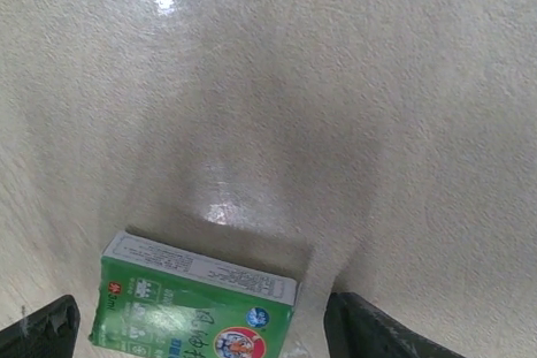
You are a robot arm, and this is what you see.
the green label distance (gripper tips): 1 cm
